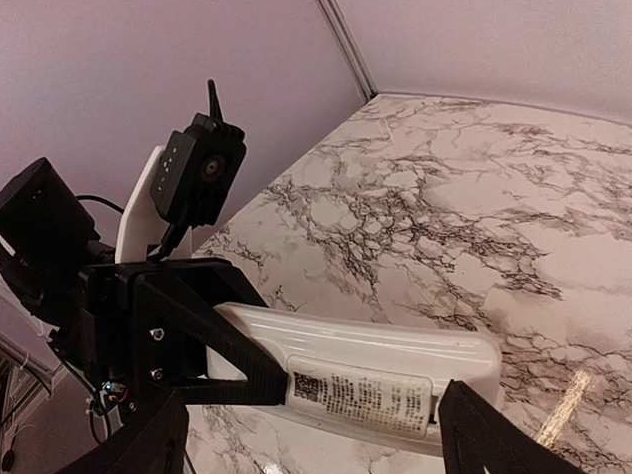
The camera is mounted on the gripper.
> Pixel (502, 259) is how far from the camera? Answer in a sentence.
From where the picture was taken, pixel (502, 259) is about 0.33 metres away.
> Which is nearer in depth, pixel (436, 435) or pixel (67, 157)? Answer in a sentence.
Of pixel (67, 157) and pixel (436, 435), the one nearer the lens is pixel (436, 435).
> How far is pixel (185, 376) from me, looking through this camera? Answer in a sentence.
The distance from the camera to pixel (185, 376) is 0.15 metres.
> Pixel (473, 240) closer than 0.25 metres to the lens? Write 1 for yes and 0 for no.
0
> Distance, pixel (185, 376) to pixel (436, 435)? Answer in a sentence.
The distance of pixel (185, 376) from pixel (436, 435) is about 0.12 metres.
